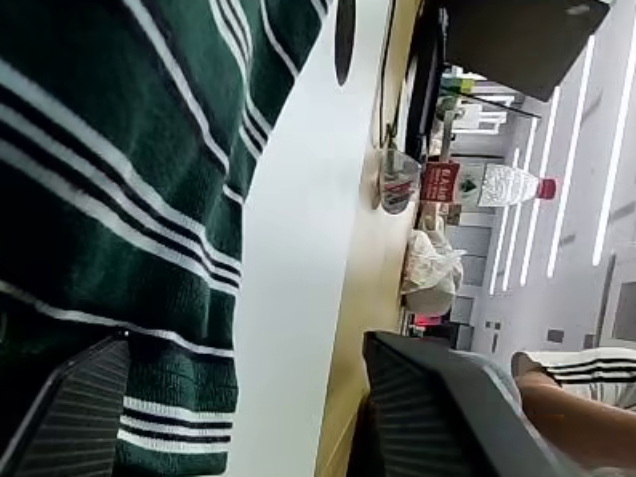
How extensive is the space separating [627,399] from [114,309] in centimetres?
99.3

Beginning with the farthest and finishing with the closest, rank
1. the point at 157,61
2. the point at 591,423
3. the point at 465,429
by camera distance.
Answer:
the point at 591,423 → the point at 157,61 → the point at 465,429

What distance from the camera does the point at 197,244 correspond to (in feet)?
0.38

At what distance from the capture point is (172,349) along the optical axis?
0.11 meters

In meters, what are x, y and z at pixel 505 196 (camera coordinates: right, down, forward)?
(0.275, -0.058, 0.790)

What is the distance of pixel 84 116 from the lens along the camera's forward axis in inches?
2.96

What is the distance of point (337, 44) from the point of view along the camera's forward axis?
0.845ft

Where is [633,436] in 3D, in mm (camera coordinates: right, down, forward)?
(433, 275, 700)

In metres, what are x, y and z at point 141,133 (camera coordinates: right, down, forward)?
(-0.032, -0.019, 0.088)

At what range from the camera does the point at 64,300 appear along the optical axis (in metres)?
0.08

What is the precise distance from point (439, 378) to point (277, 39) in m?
0.12

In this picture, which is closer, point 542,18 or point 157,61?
point 157,61

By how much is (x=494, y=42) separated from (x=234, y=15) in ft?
2.78

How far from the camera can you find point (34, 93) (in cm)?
6.9

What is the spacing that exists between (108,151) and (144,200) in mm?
15

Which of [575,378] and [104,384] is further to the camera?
[575,378]

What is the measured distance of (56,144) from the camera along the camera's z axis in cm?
7.3

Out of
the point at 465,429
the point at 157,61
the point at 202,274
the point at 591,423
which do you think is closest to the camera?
the point at 465,429

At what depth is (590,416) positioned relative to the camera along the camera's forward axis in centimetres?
74.4

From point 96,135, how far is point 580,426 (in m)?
0.84

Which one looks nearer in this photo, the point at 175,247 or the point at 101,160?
the point at 101,160

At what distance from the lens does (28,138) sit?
0.07 metres
